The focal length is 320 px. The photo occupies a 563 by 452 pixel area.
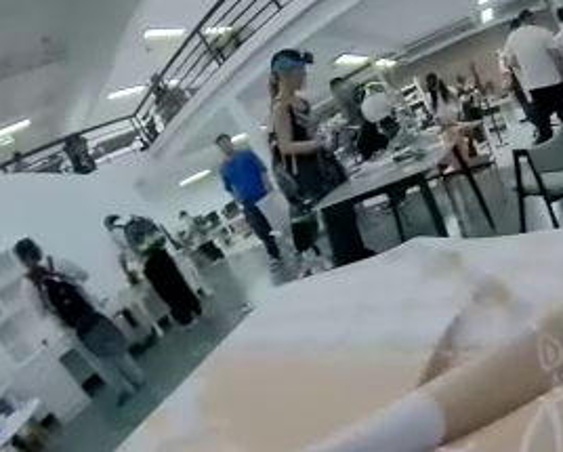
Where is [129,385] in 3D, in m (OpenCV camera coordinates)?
(-1.393, 1.401, 2.406)

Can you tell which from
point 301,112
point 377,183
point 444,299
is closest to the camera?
point 444,299

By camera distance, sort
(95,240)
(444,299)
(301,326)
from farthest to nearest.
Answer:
(95,240) > (301,326) > (444,299)

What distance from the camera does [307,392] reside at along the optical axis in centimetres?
30.1

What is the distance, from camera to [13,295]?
8.519ft

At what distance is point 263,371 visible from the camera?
380 millimetres

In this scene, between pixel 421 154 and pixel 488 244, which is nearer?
pixel 488 244

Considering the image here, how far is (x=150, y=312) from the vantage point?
12.096 ft

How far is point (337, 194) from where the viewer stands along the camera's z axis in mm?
1704

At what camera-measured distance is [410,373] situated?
262 mm

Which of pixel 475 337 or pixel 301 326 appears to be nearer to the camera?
pixel 475 337

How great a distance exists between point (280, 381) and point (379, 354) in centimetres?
12.0

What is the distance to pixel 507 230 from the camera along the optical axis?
79.87 inches

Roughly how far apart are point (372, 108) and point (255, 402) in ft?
4.912

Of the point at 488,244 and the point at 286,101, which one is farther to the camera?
the point at 286,101

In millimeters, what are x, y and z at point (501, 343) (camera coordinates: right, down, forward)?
(189, 85, 233)

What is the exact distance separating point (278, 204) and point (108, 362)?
2.127m

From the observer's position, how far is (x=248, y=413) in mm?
307

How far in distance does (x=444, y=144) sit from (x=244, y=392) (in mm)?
1621

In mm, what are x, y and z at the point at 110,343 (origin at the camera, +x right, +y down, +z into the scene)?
(-1467, 942, 2321)

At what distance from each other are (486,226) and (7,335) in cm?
440.7

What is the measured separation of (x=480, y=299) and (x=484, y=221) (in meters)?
2.391

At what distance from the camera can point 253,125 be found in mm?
4925
